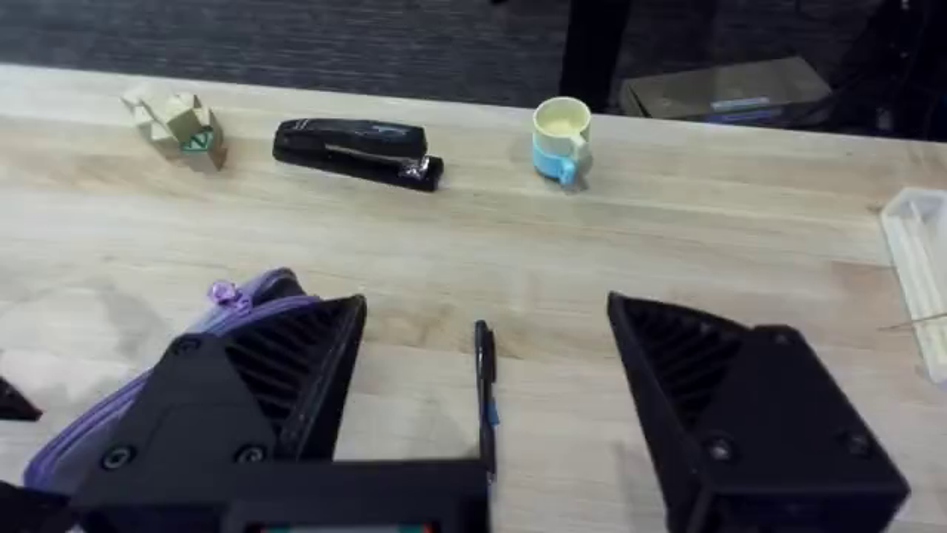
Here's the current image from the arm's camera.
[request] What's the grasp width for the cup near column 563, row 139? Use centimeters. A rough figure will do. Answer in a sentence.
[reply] Side to side, the width of the cup near column 563, row 139 is about 6 cm.
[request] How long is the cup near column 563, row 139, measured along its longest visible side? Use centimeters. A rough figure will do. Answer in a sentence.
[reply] The maximum extent of the cup near column 563, row 139 is roughly 9 cm.
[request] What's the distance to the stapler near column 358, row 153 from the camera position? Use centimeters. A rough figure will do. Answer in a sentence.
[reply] The stapler near column 358, row 153 is at a depth of 56 cm.
